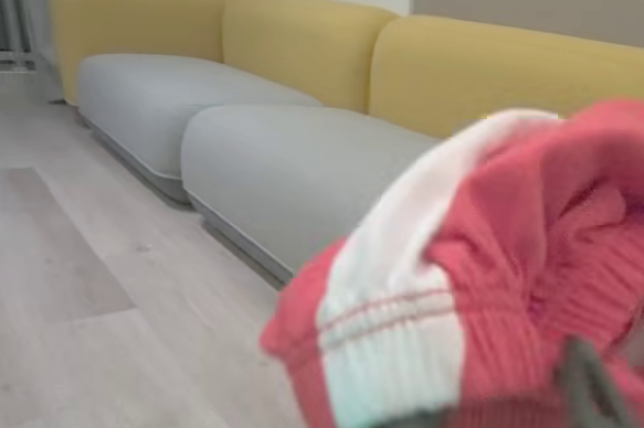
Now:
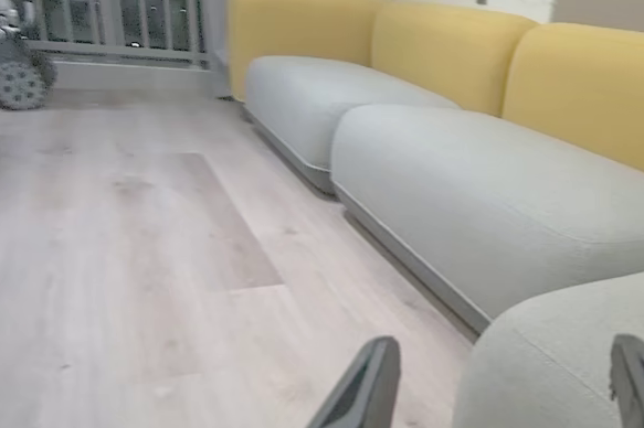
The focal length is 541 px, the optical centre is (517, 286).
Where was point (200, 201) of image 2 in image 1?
[31, 223]
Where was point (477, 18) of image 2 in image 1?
[334, 10]
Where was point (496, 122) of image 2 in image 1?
[362, 120]
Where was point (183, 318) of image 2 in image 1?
[18, 359]
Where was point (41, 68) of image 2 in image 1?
out of view
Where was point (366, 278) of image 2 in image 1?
[231, 293]
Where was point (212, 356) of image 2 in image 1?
[55, 399]
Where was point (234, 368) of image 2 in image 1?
[82, 409]
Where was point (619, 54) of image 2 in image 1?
[479, 48]
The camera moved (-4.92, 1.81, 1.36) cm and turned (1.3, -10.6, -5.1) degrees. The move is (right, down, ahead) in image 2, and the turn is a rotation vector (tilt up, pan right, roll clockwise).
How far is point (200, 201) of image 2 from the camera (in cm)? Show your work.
Match in image 1: (31, 223)
Lens distortion: too large to triangulate
Estimated depth ≈ 161.5 cm
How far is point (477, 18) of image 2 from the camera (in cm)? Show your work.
Match in image 1: (334, 10)
Lens distortion: small
Corrected for the turn = (334, 10) rotated by (-1.3, 10.6, 5.1) degrees = (464, 26)
Shift in x = 464 − 477 = -13 px
Pixels from centre = 464 − 517 = -53 px
Depth = (focal length × move right − pixels from centre × move ahead) ÷ shift = (541 × (-4.92) − (-53) × 1.36) ÷ (-13) = (-2661.72 − (-72.08)) ÷ (-13) = -2589.64 ÷ (-13) = 199.2 cm
